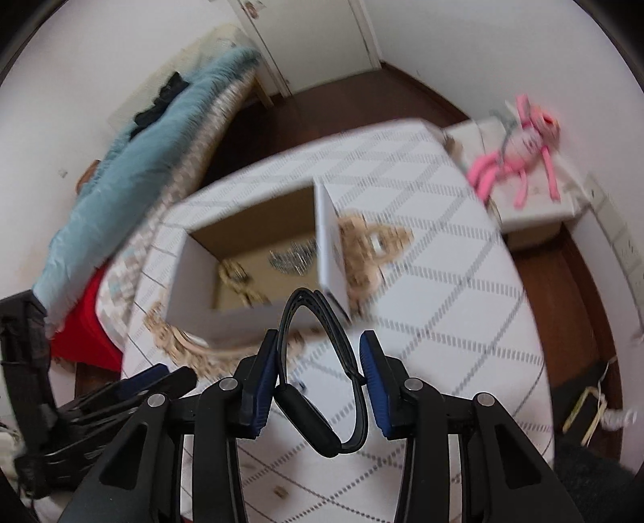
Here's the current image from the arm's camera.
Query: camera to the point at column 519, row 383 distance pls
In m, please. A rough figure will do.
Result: 0.14 m
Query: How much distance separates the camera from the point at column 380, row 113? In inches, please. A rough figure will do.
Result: 46 in
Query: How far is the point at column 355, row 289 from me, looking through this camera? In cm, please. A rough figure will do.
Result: 24 cm
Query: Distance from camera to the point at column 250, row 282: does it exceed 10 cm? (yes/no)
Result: yes
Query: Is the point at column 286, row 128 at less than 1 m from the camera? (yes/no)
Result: no
